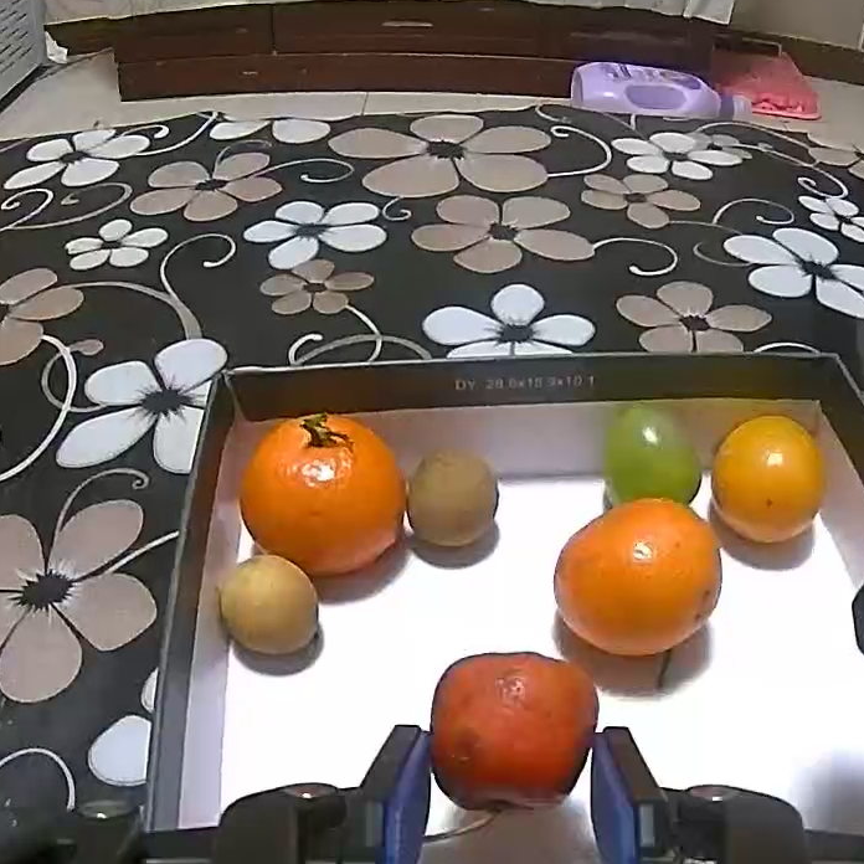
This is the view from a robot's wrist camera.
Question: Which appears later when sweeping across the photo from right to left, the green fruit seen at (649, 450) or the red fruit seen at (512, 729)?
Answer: The red fruit.

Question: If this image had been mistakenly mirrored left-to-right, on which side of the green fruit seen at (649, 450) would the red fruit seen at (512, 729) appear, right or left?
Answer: Right.

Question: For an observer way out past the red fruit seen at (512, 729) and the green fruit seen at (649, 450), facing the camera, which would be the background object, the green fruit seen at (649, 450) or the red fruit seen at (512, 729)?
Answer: The red fruit.

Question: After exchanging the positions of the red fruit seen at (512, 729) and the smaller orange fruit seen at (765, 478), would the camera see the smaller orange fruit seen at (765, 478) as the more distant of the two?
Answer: No.

